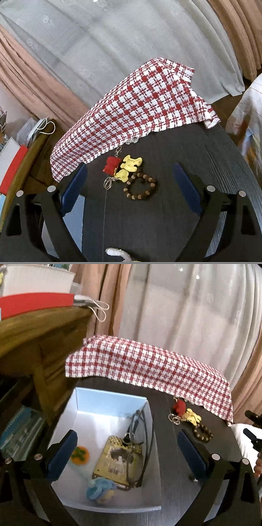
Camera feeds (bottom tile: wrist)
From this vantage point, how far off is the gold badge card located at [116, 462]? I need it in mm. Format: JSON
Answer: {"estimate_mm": 200}
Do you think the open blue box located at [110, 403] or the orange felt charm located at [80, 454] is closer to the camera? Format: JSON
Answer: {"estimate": "orange felt charm"}
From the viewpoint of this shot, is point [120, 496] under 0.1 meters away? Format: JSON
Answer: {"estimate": false}
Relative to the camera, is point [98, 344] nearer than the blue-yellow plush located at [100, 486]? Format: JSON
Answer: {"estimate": false}
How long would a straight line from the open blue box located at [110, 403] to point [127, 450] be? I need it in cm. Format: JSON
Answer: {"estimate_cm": 10.6}
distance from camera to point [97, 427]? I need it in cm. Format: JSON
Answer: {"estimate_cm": 25.4}
